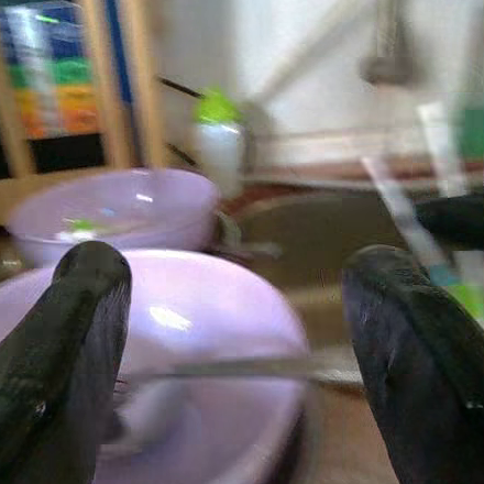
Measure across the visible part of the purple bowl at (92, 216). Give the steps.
Real span ≈ 14.3 cm
Endpoints: (7, 225), (216, 204)
Span in the image = √((216 − 7)² + (225 − 204)²) = 210 px
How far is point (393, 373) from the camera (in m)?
0.077
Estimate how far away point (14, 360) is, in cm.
6.2
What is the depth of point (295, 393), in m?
0.142
